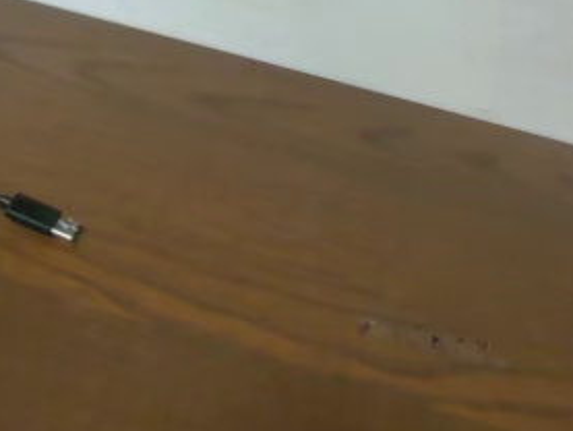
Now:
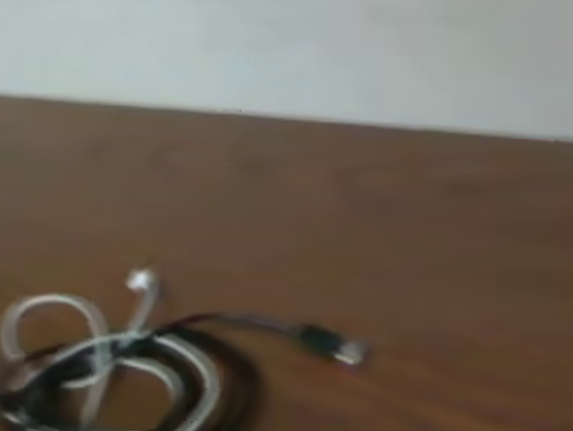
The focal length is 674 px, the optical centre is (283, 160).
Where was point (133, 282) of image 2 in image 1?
out of view
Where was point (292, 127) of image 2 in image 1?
[41, 9]
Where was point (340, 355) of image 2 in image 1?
[54, 228]
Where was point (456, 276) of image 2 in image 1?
[188, 173]
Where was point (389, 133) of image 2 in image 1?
[146, 36]
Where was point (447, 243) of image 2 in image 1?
[186, 143]
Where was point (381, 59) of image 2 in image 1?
out of view
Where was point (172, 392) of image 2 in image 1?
out of view
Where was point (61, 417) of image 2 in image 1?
out of view
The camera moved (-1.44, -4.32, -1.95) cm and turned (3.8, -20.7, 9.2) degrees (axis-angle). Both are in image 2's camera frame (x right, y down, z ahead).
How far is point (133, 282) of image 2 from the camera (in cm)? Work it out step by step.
In image 1: out of view, so can't triangulate
Estimated depth ≈ 49.1 cm
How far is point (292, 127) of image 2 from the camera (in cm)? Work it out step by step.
In image 1: (41, 9)
Lens distortion: small
Corrected for the turn = (41, 9) rotated by (-3.8, 20.7, -9.2) degrees = (279, 82)
Disparity in y = 82 − 127 = -45 px
Pixels from centre = 82 − 160 = -78 px
Depth = (focal length × move down − pixels from centre × move ahead) / disparity = (674 × (-4.32) − (-78) × (-1.95)) / (-45) = (-2911.68 − 152.1) / (-45) = -3063.78 / (-45) = 68.1 cm
